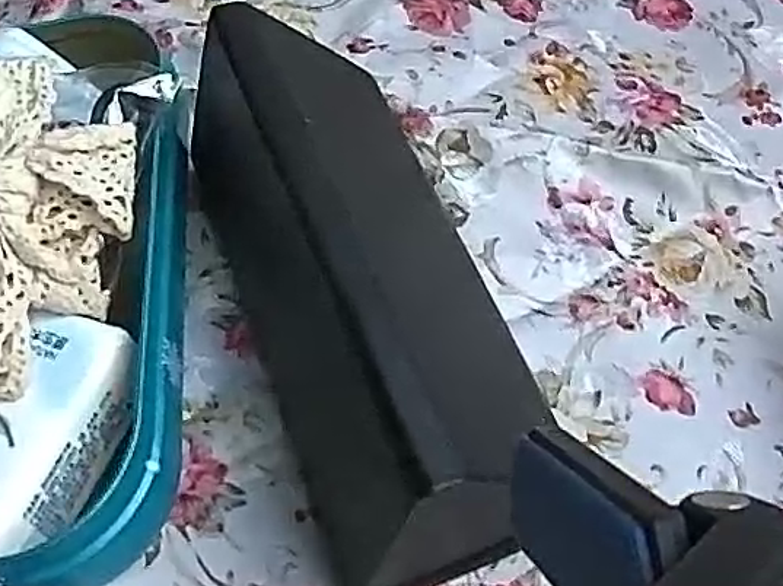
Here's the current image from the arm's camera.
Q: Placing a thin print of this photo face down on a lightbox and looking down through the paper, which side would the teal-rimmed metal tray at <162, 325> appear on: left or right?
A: Right
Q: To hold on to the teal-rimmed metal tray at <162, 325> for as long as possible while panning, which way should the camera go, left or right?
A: Left
